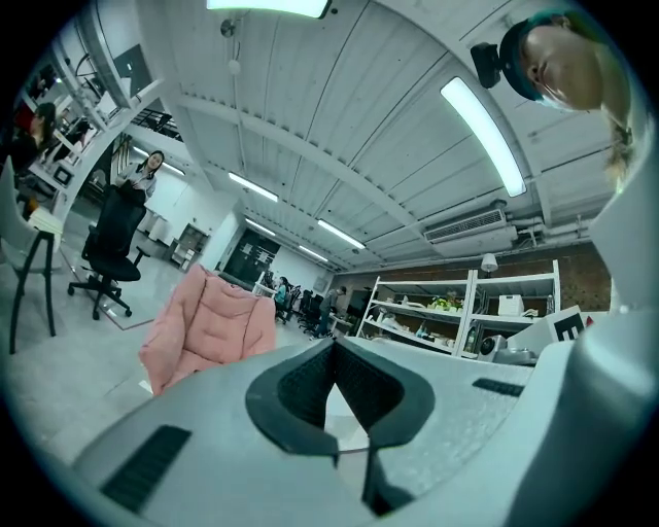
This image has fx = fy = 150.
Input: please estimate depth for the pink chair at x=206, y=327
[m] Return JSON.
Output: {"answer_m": 0.729}
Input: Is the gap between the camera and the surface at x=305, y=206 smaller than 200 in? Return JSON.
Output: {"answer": true}
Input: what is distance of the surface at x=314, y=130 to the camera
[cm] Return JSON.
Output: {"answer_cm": 171.7}
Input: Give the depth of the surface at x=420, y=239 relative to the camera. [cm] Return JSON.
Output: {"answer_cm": 291.9}
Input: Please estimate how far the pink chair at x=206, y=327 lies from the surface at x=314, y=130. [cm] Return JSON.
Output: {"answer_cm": 242.0}
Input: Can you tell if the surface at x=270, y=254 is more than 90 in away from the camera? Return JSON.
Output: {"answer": true}
